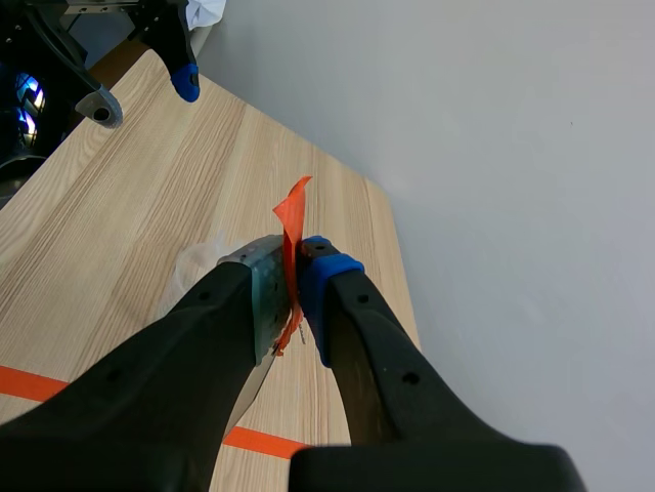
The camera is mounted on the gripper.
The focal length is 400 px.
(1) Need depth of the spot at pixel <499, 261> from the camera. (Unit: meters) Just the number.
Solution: 0.918
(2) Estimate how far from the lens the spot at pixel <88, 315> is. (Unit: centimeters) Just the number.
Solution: 38.3
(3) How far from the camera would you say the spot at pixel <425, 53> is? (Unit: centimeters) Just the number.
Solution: 83.7
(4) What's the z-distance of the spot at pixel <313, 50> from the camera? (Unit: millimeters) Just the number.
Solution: 946
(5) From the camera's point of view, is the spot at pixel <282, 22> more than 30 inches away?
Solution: yes
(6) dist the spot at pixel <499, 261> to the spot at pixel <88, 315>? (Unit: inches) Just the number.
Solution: 32.3
